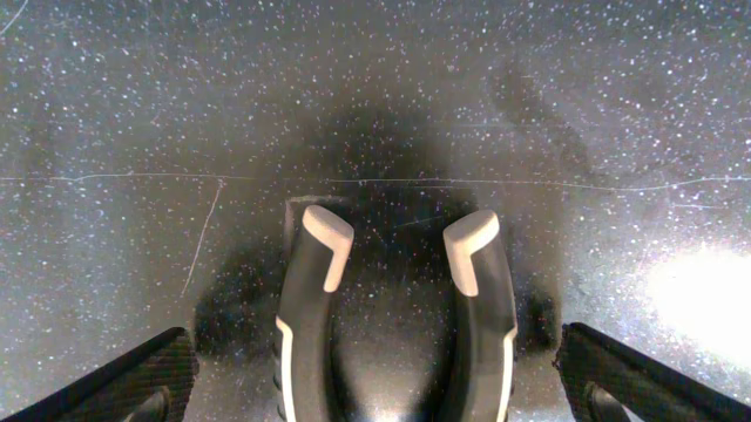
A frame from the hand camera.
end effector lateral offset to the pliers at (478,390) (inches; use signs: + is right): +1
